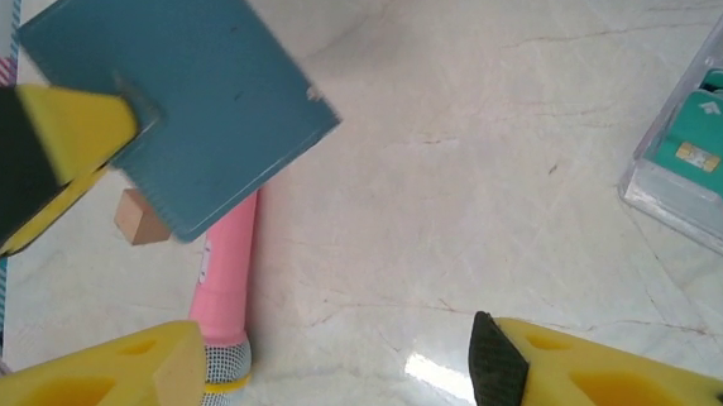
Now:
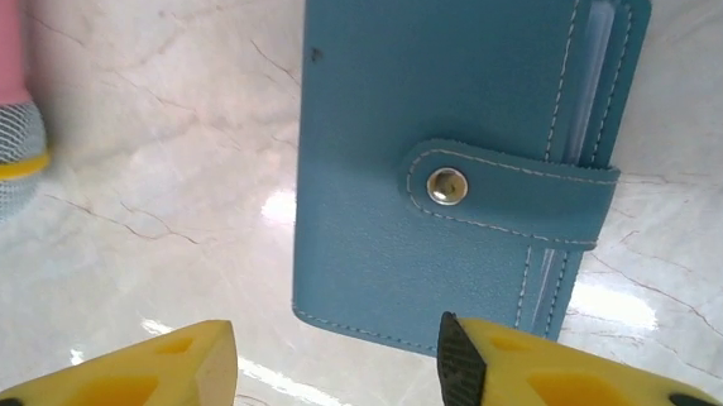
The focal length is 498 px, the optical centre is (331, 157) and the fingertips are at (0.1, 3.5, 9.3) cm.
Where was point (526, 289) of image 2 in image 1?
out of view
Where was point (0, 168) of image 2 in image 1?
[227, 385]
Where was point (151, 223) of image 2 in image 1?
out of view
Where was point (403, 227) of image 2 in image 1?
out of view
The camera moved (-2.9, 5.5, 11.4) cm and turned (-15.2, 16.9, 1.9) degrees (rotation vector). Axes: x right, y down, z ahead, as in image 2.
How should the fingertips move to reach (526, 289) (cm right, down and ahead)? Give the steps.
In image 1: out of view, so can't triangulate
Estimated depth ≈ 12.8 cm
Right of the camera = (x - centre x) · depth / focal length = (526 - 331) · 12.8 / 498 = 5.0 cm
Down from the camera = (y - centre y) · depth / focal length = (289 - 157) · 12.8 / 498 = 3.4 cm
Offset = (right, down, depth) - fingertips = (5.0, 3.4, 12.8) - (0.1, 3.5, 9.3) = (4.9, -0.1, 3.5) cm
Between the fingers? no
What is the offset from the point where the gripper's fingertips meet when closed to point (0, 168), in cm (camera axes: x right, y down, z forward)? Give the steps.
In image 1: (227, 385)
Lens distortion: small
With the camera's turn undone = (227, 385) rotated by (15.2, -16.9, -1.9) degrees = (81, 260)
Parallax in y = 260 - 168 = 92 px
Pixels from centre = 260 - 157 = 103 px
Depth = (focal length · move down - pixels from centre · move ahead) / parallax = (498 · 5.5 - 103 · 11.4) / 92 = (2739 - 1174.2) / 92 = 1564.8 / 92 = 17.0 cm
Right of the camera = (x - centre x) · depth / focal length = (0 - 331) · 17.0 / 498 = -11.3 cm
Down from the camera = (y - centre y) · depth / focal length = (168 - 157) · 17.0 / 498 = 0.4 cm
Offset = (right, down, depth) - fingertips = (-11.3, 0.4, 17.0) - (0.1, 3.5, 9.3) = (-11.4, -3.1, 7.7) cm
Between the fingers? no
